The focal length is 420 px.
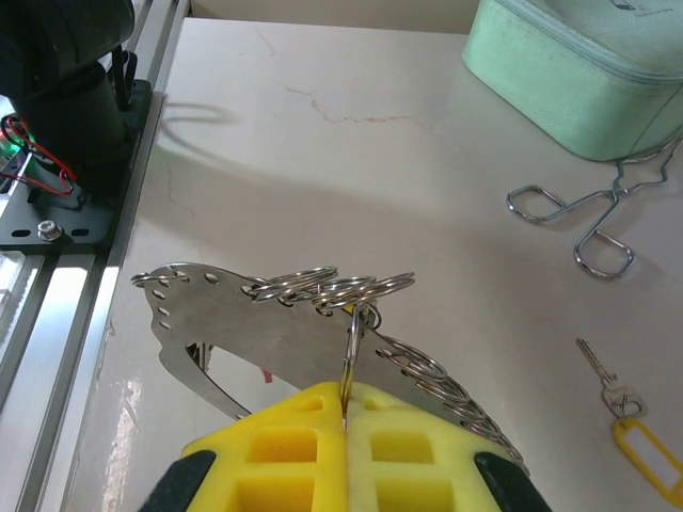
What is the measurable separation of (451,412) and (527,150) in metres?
0.355

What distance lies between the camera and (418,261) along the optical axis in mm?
298

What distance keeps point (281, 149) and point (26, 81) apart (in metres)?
0.178

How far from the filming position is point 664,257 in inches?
12.94

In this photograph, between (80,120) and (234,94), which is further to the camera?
(234,94)

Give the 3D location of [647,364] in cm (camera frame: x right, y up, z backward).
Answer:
(19.8, -6.9, -26.6)

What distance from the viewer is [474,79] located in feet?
1.553

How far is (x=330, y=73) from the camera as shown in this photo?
1.467 ft

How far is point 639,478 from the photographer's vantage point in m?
0.222

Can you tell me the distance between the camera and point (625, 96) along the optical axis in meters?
0.350

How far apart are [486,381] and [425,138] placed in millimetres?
235

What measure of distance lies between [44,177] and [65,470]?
7.81 inches

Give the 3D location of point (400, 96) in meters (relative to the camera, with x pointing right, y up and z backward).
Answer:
(0.063, 0.165, -0.433)

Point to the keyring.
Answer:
(310, 286)

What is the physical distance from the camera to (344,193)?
33.3 cm

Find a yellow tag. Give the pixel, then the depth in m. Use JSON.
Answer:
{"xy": [640, 446], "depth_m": 0.230}

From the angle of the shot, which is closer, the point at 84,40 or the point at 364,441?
the point at 364,441

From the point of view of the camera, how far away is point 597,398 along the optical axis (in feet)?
0.813

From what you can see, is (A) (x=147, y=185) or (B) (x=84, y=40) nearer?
(B) (x=84, y=40)
